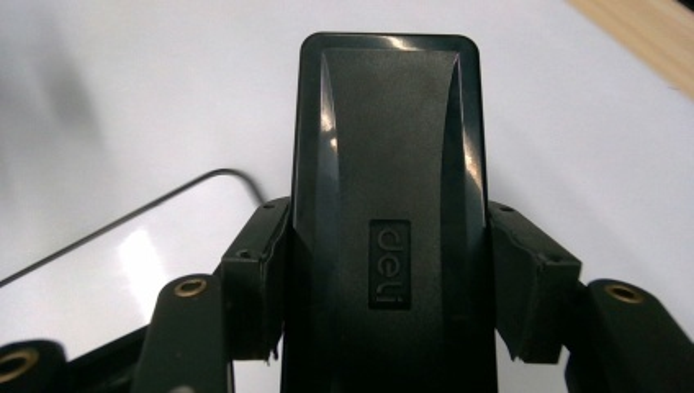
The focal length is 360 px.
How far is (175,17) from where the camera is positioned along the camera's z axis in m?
0.25

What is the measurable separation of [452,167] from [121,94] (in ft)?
0.77

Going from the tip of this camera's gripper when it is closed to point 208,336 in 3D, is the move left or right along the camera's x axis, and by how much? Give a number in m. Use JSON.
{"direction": "left", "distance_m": 0.028}

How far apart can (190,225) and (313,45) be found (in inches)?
5.32

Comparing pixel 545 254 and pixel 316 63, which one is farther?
pixel 316 63

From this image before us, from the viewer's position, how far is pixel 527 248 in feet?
0.22

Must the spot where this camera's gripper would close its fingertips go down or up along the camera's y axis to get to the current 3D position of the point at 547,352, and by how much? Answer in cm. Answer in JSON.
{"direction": "down", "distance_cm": 2.2}

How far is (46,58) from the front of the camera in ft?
0.80

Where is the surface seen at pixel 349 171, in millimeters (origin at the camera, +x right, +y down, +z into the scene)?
(1, -6, 81)

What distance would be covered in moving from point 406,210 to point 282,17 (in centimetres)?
22.2

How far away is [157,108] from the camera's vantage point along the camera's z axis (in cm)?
22.3

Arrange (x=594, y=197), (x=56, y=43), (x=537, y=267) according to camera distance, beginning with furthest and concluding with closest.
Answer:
1. (x=56, y=43)
2. (x=594, y=197)
3. (x=537, y=267)

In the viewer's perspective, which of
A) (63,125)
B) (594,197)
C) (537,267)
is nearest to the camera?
(537,267)

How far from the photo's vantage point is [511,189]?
19.0 centimetres

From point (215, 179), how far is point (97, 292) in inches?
3.15

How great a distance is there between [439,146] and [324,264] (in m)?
0.04

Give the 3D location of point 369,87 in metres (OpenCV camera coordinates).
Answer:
(0.005, -0.026, 0.086)

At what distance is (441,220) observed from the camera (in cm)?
7.8

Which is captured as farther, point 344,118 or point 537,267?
point 344,118

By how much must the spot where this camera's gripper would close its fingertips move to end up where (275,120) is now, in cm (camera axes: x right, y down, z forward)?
(-5.1, -5.2, 10.3)

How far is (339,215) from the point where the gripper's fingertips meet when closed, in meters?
0.04

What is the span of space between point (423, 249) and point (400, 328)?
1.7cm

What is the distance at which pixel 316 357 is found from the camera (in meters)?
0.07

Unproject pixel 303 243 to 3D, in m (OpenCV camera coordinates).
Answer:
(-0.009, 0.010, 0.078)

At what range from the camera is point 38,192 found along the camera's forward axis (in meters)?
0.20

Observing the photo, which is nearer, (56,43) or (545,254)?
(545,254)

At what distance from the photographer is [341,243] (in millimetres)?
77
